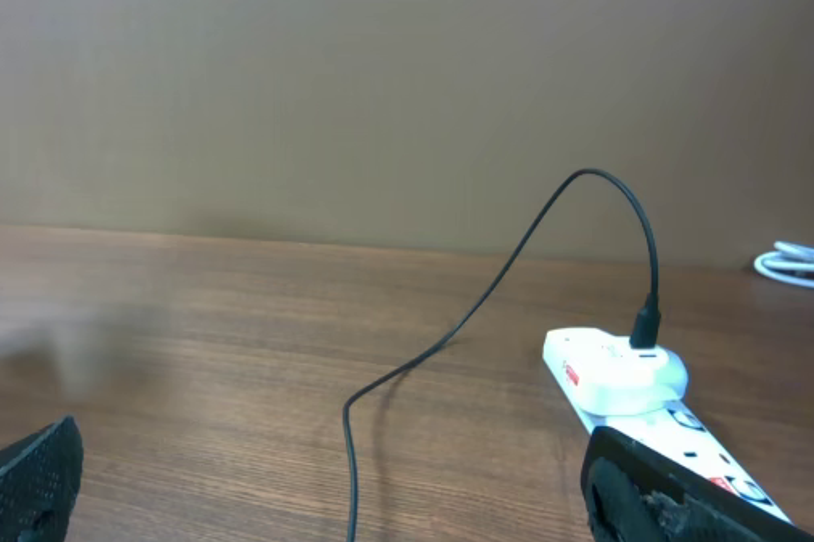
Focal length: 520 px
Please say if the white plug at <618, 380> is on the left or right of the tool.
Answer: right
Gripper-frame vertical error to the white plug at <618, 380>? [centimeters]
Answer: 12.7 cm down
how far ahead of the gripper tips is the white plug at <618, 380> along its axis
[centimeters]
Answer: 18.6 cm
